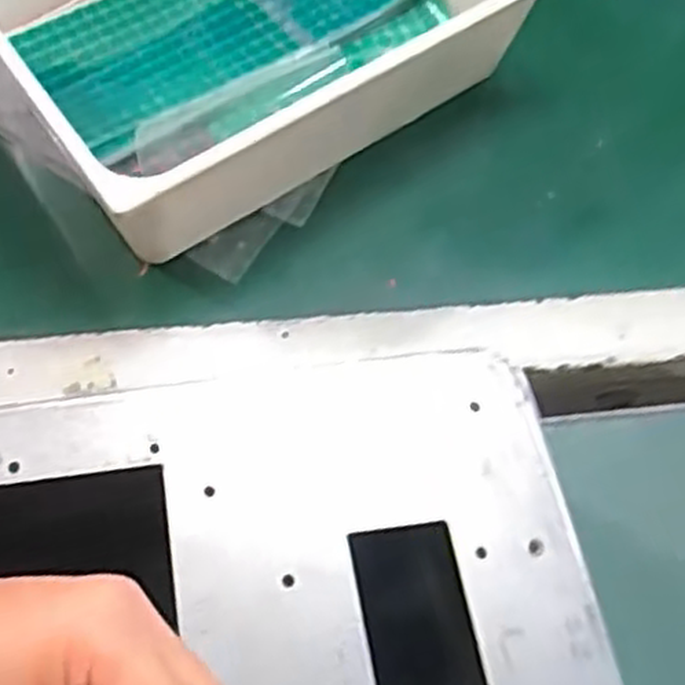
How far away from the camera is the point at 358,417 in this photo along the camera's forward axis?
40.7 centimetres

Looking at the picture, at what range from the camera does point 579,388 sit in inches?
22.67

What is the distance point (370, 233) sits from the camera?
60.2cm

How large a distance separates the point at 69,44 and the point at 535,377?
39.4 cm

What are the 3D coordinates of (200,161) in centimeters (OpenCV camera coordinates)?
(-7.6, -9.7, 46.6)

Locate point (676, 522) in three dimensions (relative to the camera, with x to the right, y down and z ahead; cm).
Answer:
(17.7, 9.3, 53.1)

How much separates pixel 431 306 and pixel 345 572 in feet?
0.78

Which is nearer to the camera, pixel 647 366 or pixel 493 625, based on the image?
pixel 493 625

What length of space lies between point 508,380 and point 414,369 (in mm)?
42

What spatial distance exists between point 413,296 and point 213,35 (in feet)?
0.80

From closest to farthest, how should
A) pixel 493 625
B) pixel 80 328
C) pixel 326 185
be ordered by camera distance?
pixel 493 625 → pixel 80 328 → pixel 326 185

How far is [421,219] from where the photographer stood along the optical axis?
0.61 meters

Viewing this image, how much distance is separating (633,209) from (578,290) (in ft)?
0.25

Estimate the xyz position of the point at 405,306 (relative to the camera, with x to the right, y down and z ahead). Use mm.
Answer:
(38, -25, 582)

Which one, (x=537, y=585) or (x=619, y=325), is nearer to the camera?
(x=537, y=585)

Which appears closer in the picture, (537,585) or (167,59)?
(537,585)

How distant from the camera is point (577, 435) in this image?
0.56 metres

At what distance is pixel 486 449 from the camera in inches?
16.12

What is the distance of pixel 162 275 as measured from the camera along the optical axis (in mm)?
568

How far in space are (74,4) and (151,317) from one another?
263mm

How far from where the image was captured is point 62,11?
626mm

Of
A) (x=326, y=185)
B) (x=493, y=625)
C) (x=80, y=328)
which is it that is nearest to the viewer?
(x=493, y=625)

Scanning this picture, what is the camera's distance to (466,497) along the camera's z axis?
40.1 cm
